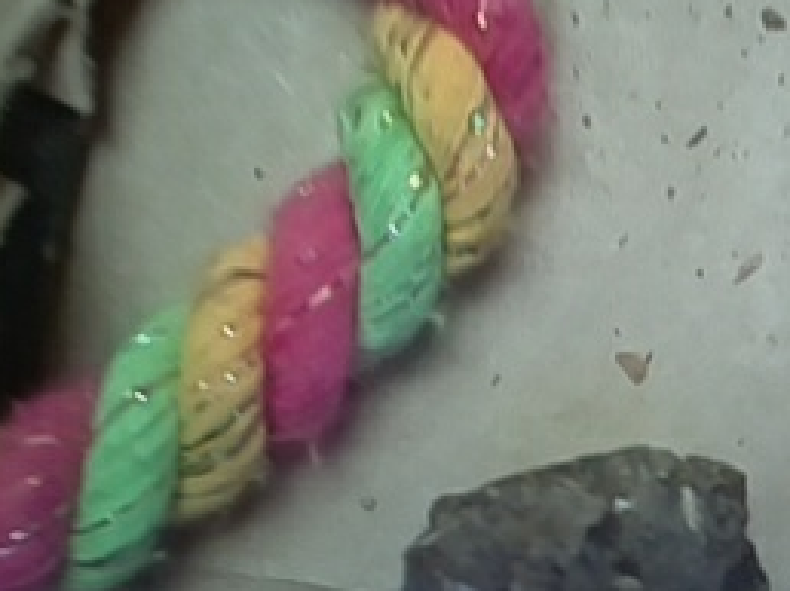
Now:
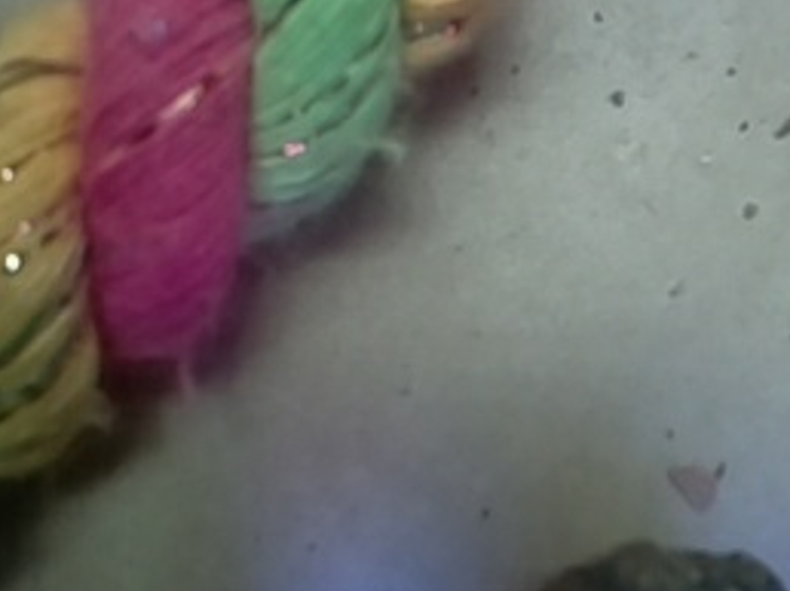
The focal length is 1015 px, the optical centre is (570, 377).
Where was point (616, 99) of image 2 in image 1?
[586, 121]
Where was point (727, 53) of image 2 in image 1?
[656, 96]
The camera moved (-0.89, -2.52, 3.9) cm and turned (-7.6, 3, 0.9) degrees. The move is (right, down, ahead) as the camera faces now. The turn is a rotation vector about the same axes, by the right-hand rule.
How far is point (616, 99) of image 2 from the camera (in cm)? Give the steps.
Same point in image 1: (586, 121)
Lens distortion: small
Corrected for the turn = (586, 121) rotated by (7.6, -3, -0.9) degrees = (527, -28)
Parallax in y = -28 − 99 = -127 px
Pixels from centre = -28 − 377 = -405 px
Depth = (focal length × move down − pixels from centre × move ahead) / parallax = (1015 × (-2.52) − (-405) × 3.9) / (-127) = (-2557.8 − (-1579.5)) / (-127) = -978.3 / (-127) = 7.7 cm
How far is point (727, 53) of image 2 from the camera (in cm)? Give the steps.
Same point in image 1: (656, 96)
Lens distortion: small
Corrected for the turn = (656, 96) rotated by (7.6, -3, -0.9) degrees = (600, -55)
Parallax in x = 600 − 727 = -127 px
Pixels from centre = 600 − 570 = 30 px
Depth = (focal length × move right − pixels from centre × move ahead) / parallax = (1015 × (-0.89) − 30 × 3.9) / (-127) = (-903.35 − 117) / (-127) = -1020.35 / (-127) = 8.0 cm
